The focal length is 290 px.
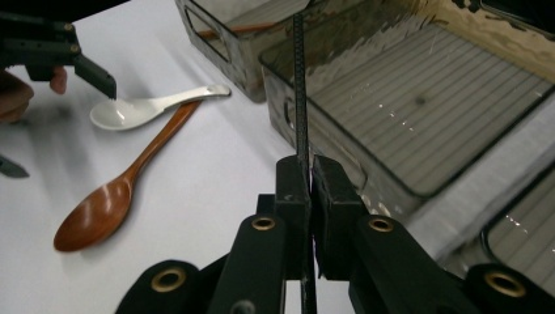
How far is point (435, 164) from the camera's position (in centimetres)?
23.5

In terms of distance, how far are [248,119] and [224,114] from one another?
26 millimetres

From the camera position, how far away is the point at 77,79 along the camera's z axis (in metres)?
0.34

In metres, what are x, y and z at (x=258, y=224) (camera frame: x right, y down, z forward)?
(-0.005, 0.017, 0.070)

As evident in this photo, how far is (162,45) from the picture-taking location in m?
0.36

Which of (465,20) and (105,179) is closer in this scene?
(105,179)

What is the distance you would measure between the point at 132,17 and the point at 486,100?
1.479 ft

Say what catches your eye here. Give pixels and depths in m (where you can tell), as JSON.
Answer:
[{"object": "white ceramic spoon", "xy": [151, 107], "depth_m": 0.286}, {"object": "thin black chopstick", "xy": [299, 84]}, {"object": "brown wooden spoon", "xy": [98, 212], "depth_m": 0.227}]

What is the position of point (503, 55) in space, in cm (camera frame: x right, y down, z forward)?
(23.8, -10.7, 29.7)

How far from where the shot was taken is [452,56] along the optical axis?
11.96 inches

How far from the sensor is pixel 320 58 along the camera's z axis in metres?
0.27

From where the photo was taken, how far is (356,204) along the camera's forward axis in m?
0.07

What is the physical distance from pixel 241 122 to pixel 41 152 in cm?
20.2

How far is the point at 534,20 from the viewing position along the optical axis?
0.889 ft

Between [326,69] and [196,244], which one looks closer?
[196,244]

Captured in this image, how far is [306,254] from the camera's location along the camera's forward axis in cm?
7.7

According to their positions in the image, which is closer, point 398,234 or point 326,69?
point 398,234

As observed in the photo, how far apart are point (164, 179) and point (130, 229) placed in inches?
1.90
